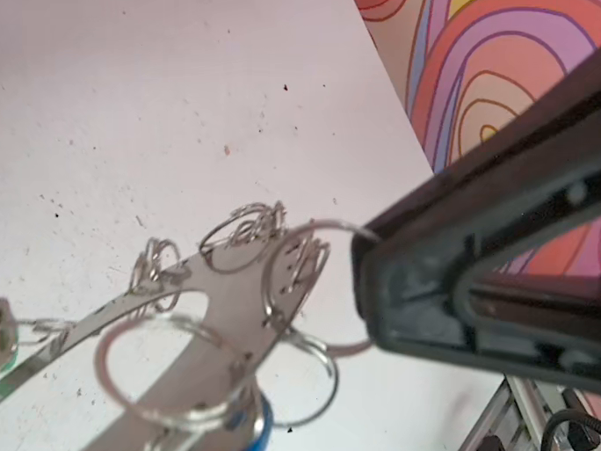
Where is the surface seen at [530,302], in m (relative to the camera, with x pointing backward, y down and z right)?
(-0.100, 0.012, 0.038)

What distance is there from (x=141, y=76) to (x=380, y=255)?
0.38 meters

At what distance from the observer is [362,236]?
0.301 ft

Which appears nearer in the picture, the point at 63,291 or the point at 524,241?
the point at 524,241

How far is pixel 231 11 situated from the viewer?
53.8 cm

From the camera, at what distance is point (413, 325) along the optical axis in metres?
0.09

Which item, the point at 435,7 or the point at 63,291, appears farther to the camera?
the point at 435,7

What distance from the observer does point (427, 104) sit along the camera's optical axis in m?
0.79

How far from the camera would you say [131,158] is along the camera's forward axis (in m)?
0.40

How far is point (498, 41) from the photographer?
71.5 cm

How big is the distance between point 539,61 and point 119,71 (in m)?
0.49

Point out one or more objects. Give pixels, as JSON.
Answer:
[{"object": "keyring", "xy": [234, 330]}]

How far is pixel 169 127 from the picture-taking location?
435mm

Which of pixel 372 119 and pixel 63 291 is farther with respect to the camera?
pixel 372 119

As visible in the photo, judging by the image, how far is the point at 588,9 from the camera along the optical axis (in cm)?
65.6

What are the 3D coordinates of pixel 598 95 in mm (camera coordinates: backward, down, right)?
(-92, -18, 45)

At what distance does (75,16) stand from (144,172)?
11.1 centimetres

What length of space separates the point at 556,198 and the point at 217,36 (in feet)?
1.52
